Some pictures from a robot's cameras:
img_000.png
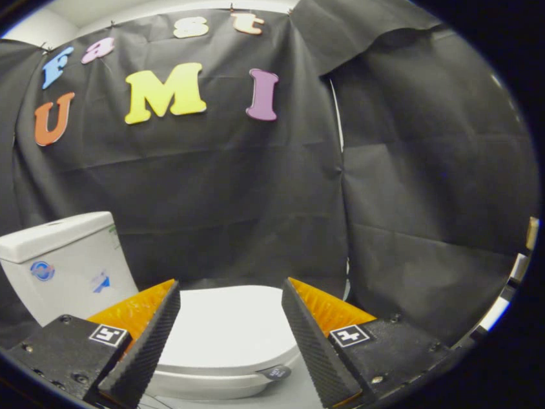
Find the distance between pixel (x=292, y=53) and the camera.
Approximately 0.856 meters.
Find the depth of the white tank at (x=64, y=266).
Its depth is about 0.227 meters.
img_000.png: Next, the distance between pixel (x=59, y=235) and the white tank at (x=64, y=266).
Somewhere around 0.077 meters.
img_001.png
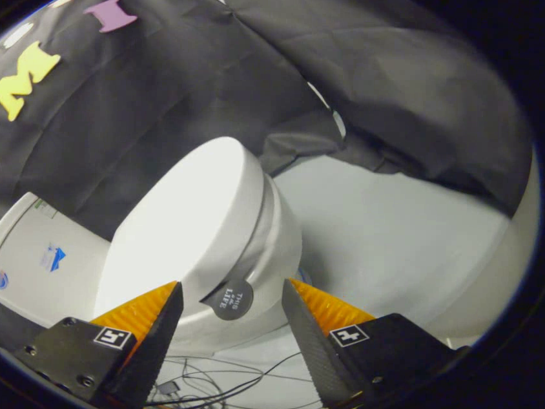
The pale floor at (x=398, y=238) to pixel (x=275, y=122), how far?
I get 0.795 meters.
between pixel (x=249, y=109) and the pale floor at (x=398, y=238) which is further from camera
Pixel (x=249, y=109), it's more distant.
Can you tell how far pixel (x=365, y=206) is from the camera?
Around 0.636 meters.
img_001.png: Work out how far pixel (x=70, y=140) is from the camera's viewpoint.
Around 0.525 meters.
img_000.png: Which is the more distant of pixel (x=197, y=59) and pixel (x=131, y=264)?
Probably pixel (x=131, y=264).
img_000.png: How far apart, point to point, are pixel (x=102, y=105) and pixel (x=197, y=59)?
approx 0.565 meters
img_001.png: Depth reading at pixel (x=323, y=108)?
It's 0.913 meters away.
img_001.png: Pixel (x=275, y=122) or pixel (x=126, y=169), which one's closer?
The nearer one is pixel (x=126, y=169).
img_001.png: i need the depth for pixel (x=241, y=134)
Close to 0.946 meters.
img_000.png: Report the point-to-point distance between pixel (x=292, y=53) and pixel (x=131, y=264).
approx 1.649 meters
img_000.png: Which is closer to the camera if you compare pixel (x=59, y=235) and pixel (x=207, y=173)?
Pixel (x=59, y=235), I think.
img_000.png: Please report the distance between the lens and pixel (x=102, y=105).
I'd estimate 0.660 meters.
